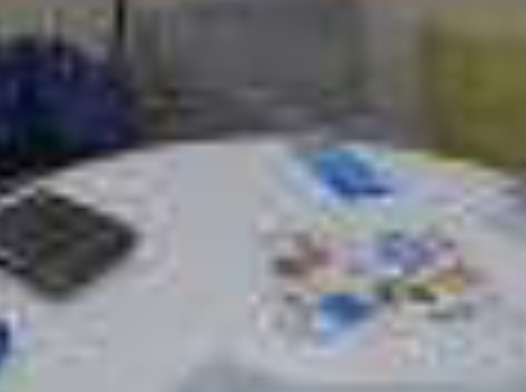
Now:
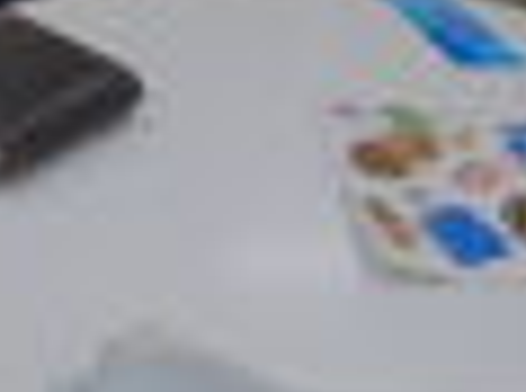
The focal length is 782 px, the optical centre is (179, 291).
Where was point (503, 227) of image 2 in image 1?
[372, 301]
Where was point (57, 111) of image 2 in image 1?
[90, 251]
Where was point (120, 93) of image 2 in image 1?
[124, 238]
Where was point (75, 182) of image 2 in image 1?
[104, 296]
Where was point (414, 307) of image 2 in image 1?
[313, 350]
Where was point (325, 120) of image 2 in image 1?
[254, 245]
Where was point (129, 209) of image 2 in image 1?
[139, 309]
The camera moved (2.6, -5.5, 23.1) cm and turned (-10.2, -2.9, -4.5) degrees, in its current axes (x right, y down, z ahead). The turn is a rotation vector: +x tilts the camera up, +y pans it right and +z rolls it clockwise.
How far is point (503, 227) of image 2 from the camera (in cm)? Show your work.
Same point in image 1: (372, 301)
Lens distortion: too large to triangulate
Depth: about 37.0 cm
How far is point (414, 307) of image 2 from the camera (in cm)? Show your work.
Same point in image 1: (313, 350)
Lens distortion: too large to triangulate
Depth: about 32.3 cm
